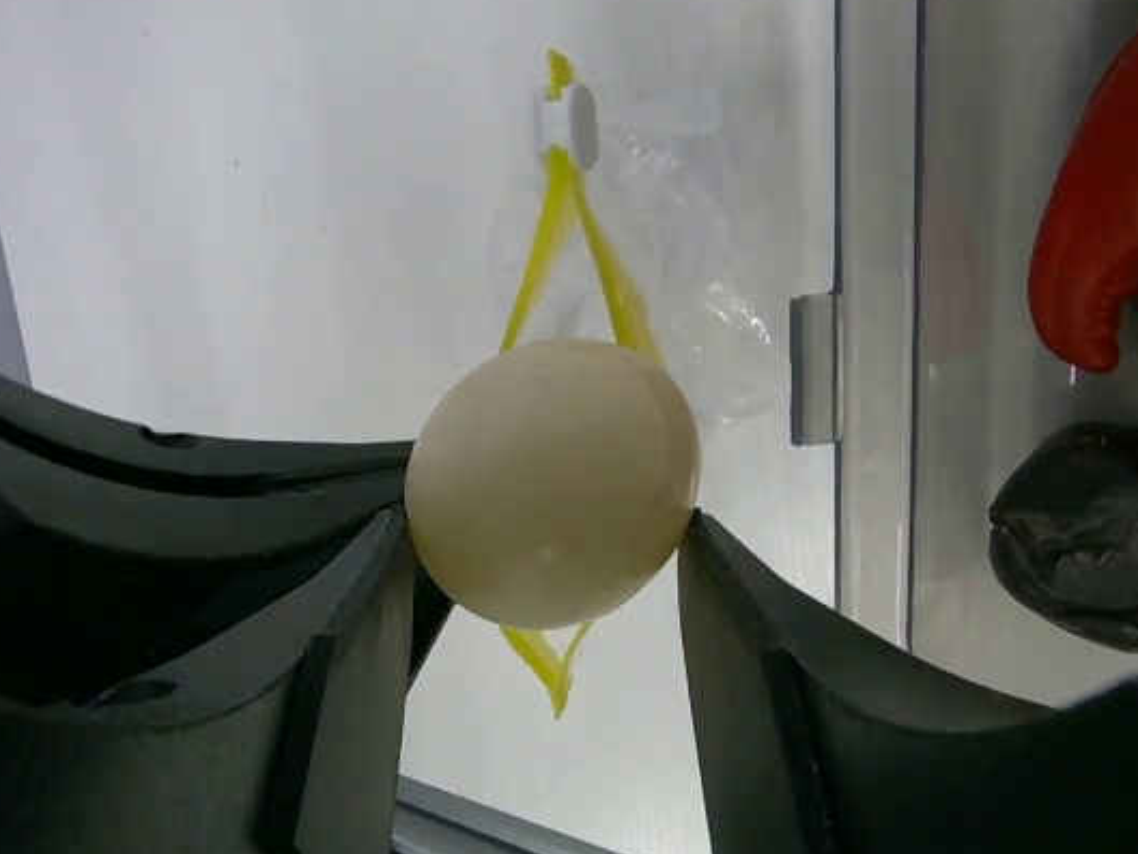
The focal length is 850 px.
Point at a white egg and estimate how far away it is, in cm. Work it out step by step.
Location: (553, 474)
Edge pixels: (407, 485), (695, 485)
Span in pixels = 695 − 407 = 288 px
Real span ≈ 4.6 cm
Depth = focal length × real span / span in pixels = 850 × 4.6 / 288 = 13.6 cm
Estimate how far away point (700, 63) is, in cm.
28.2
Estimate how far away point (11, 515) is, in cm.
8.9
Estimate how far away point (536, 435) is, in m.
0.13
